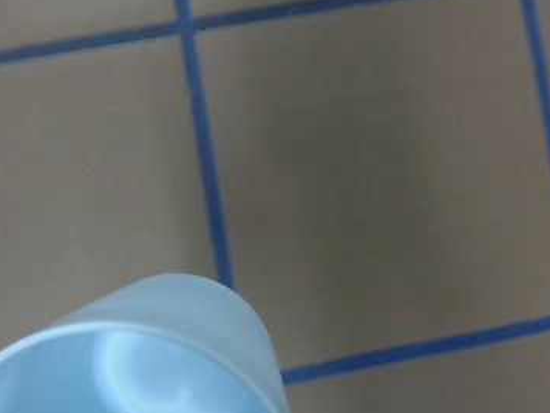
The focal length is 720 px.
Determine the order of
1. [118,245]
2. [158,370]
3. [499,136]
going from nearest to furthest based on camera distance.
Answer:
[158,370], [118,245], [499,136]

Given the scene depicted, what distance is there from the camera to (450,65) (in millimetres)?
508

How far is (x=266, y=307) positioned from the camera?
0.478 metres

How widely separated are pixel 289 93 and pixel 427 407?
23.1cm

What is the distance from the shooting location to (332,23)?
502 millimetres

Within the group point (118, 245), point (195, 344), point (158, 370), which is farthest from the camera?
point (118, 245)

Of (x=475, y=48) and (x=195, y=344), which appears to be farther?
(x=475, y=48)

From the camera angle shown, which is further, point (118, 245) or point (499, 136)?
point (499, 136)

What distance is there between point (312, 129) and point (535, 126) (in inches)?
6.16

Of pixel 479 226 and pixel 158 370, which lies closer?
pixel 158 370

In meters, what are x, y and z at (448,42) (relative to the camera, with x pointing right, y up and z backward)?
(0.122, 0.115, -0.509)

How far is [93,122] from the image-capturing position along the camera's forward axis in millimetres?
478

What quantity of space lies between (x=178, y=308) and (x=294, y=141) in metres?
0.333

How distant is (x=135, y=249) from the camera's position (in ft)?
1.550

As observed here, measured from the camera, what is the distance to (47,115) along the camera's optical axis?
0.476 meters

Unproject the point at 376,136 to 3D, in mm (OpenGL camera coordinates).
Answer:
(69, 48, -497)

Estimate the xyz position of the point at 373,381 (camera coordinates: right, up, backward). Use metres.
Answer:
(0.065, -0.116, -0.479)

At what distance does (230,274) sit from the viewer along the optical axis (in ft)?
1.566

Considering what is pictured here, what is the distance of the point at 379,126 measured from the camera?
1.634 ft

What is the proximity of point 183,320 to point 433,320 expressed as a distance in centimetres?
36.1

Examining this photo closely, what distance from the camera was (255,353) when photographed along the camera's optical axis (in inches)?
6.45

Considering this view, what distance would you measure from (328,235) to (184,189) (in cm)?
10.2

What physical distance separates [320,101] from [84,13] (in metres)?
0.172
